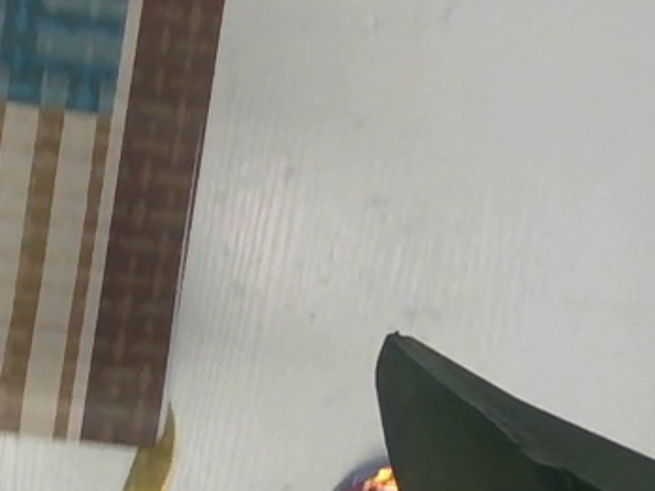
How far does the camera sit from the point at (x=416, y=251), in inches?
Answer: 13.0
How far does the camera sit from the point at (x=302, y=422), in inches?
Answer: 12.8
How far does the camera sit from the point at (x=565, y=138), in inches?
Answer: 13.4
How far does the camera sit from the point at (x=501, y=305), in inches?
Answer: 13.5
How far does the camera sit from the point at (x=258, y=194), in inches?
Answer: 12.2
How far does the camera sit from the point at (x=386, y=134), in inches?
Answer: 12.6
